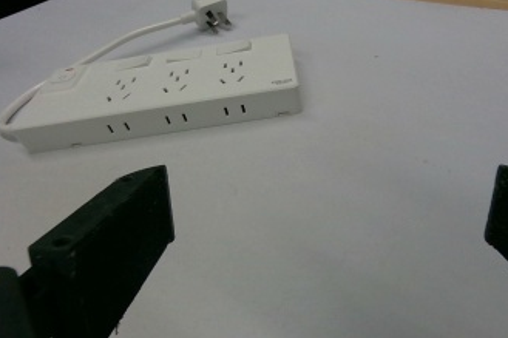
Sweeping upward from the bottom border of the picture, would the white power strip be reached before the plug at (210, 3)?
yes
If the robot collected items in top-down order as shown in the photo, which of the white power strip or the plug would be collected later?
the white power strip
